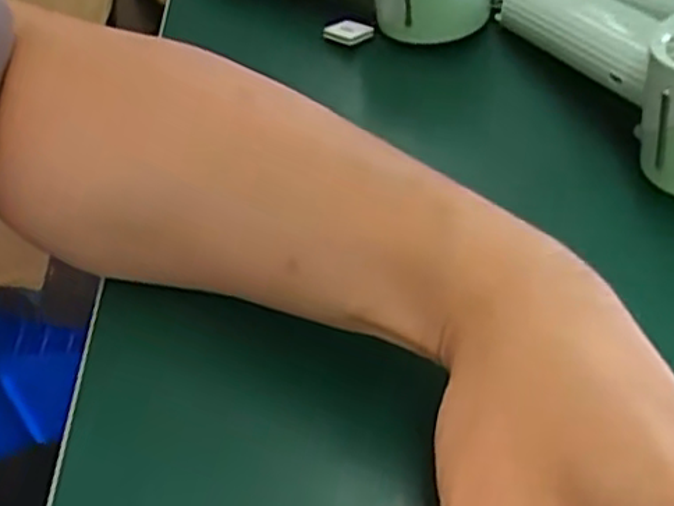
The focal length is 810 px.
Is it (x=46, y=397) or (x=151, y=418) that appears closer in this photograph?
(x=151, y=418)

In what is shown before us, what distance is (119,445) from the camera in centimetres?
29.5

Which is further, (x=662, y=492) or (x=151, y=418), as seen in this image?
(x=151, y=418)

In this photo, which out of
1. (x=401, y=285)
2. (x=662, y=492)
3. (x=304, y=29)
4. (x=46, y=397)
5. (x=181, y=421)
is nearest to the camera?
(x=662, y=492)

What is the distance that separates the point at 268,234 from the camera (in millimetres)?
268

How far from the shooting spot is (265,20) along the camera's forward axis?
1.548 feet

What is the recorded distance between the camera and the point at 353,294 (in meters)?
0.26

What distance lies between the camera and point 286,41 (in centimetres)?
46.6

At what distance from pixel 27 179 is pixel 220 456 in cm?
13.0

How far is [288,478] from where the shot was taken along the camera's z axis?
0.954 feet

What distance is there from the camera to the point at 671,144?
0.32 meters

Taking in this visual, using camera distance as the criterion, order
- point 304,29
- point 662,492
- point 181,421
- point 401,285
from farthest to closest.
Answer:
point 304,29 > point 181,421 > point 401,285 > point 662,492

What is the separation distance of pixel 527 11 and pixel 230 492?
0.30 metres

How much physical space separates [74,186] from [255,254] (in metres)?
0.08

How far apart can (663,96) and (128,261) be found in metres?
0.22

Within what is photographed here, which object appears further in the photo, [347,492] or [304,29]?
[304,29]

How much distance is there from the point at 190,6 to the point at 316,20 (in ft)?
0.34

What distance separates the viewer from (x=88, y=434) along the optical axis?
0.971 feet

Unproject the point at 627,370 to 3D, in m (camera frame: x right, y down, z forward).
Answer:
(0.072, 0.029, 0.202)

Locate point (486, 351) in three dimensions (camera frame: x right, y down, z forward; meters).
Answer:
(0.040, 0.026, 0.214)

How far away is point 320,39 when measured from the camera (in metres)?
0.45

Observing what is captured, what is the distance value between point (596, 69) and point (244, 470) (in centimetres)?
24.6

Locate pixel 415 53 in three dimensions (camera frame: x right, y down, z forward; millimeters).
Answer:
(43, -109, 443)
